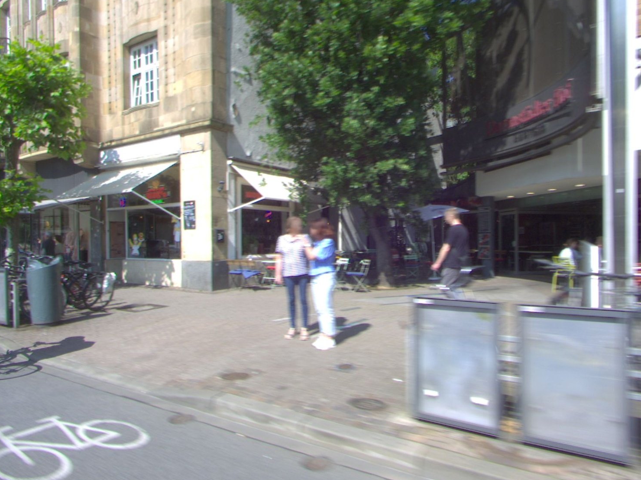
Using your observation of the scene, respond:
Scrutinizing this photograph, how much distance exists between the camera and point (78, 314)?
8424 mm

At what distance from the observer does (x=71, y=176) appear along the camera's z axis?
15.4 metres

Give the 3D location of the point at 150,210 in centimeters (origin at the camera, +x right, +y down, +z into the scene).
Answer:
(-558, -94, 1452)

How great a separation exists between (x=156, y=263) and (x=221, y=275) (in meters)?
2.55

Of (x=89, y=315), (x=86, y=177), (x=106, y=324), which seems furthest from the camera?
(x=86, y=177)

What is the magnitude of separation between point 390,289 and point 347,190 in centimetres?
276

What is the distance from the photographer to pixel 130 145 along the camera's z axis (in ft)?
44.3

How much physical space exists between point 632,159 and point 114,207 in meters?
14.1

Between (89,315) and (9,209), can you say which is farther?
(9,209)

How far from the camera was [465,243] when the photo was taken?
21.4ft

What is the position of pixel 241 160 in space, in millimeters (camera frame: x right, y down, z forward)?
(-2203, -2161, 12201)

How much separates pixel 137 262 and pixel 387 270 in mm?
7659

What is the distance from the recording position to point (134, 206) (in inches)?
539

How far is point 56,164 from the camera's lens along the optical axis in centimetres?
1604

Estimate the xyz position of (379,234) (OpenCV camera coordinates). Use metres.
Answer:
(1.64, -0.15, 11.67)

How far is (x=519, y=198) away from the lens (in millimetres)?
14136

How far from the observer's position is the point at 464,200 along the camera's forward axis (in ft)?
53.5

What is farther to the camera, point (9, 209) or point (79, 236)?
point (79, 236)

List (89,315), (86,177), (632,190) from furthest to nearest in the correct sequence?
(86,177)
(89,315)
(632,190)

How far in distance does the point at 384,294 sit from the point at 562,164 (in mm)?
5147

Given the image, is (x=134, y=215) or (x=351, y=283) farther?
(x=134, y=215)

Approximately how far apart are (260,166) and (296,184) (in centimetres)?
123

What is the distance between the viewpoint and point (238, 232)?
12.2 metres
